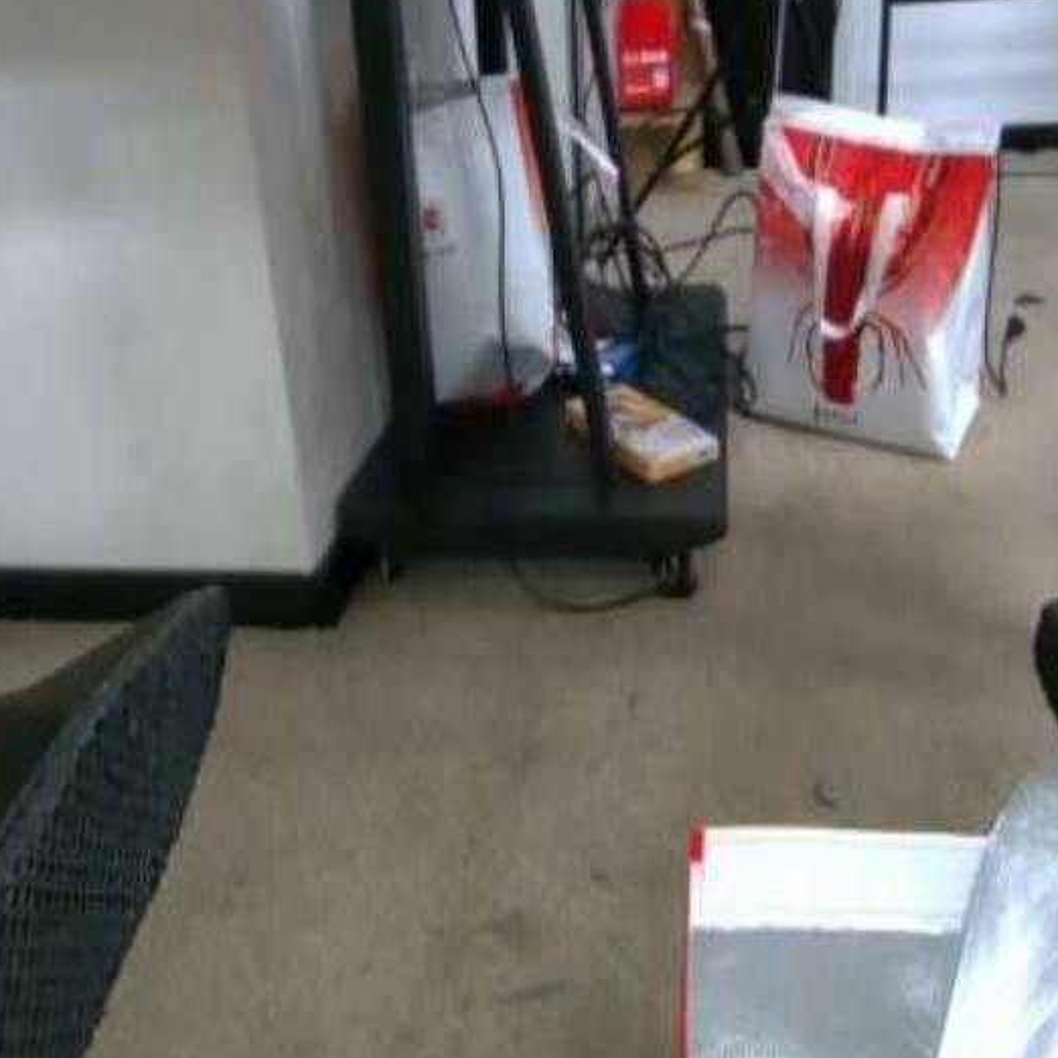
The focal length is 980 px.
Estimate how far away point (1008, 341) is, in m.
1.529
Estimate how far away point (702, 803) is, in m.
0.791
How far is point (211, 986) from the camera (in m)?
0.685
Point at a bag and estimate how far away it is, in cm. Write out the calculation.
Position in the image: (876, 205)
Endpoints: (754, 268), (986, 287)
Span in the image = sqrt((986 - 754)^2 + (287 - 268)^2) = 233 px
Actual span: about 28.1 cm
Distance from the camera = focal length * actual span / span in the image = 980 * 28.1 / 233 = 118.2 cm
